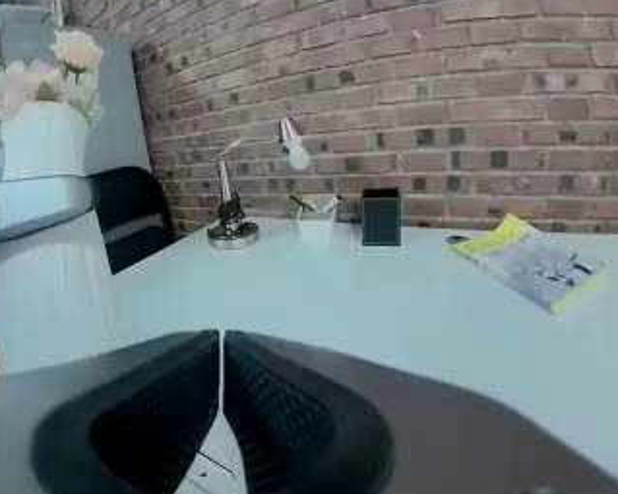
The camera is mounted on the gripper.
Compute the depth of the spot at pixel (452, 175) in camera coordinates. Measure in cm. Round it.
72 cm
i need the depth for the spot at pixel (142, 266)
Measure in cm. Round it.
68 cm
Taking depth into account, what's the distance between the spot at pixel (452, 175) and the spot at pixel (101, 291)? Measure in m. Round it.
0.77 m
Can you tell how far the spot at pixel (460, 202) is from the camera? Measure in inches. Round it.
29 in
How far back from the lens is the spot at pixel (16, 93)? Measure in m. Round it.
0.13 m
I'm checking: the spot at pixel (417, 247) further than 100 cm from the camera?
No
